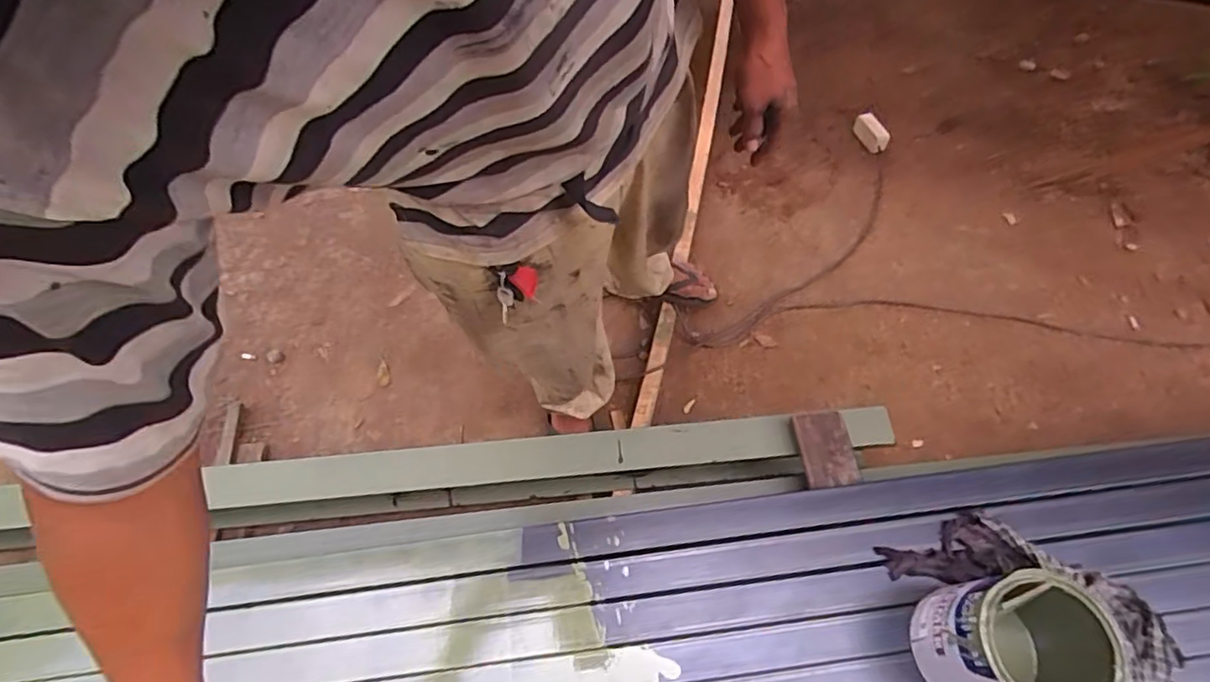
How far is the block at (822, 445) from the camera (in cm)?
106.0
